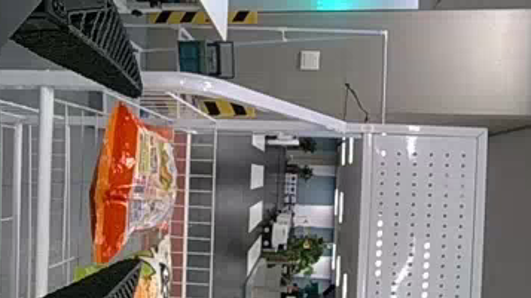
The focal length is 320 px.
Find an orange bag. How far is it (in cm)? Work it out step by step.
Position in the image: (134, 182)
Edge pixels: (120, 251), (148, 126)
Apparent size = √((148 - 120)² + (251 - 126)²) = 128 px
True size ≈ 13.7 cm
Distance = focal length × true size / apparent size = 320 × 13.7 / 128 = 34.2 cm
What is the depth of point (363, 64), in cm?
208.3
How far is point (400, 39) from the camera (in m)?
2.048
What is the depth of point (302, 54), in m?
2.116
